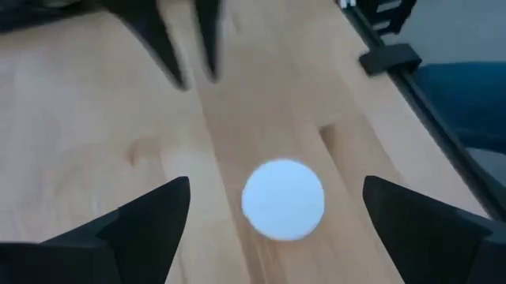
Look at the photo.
Query: What offset, measured in the gripper's frame, separates the fingertips from the white cap near [282, 199] (cm)?
Result: 0.5 cm to the right, 1.9 cm down and 2.2 cm forward, gripper frame.
